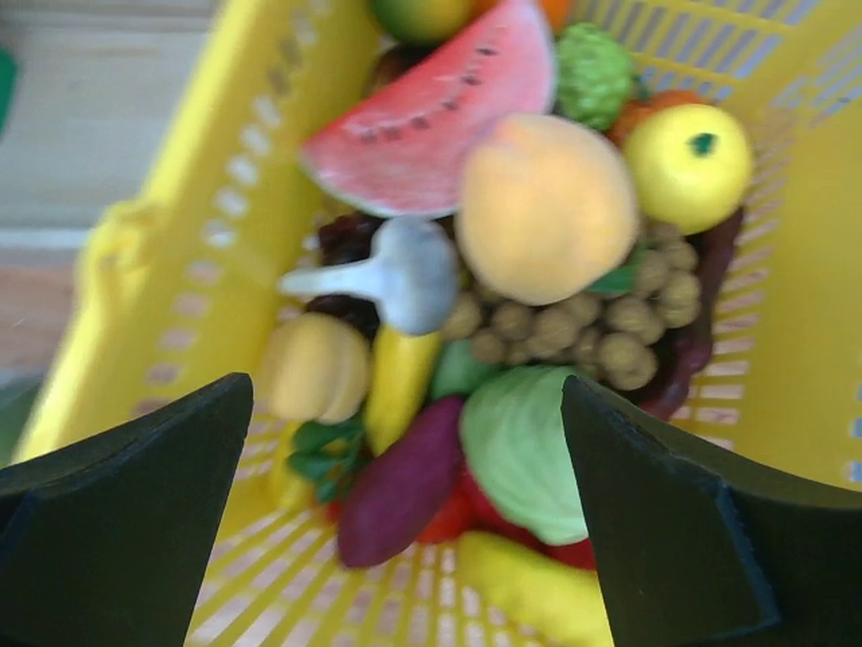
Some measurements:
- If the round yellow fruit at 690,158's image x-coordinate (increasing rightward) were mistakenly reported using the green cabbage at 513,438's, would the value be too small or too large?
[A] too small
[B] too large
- [A]
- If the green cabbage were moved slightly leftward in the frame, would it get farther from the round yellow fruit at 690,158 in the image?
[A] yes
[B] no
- [A]
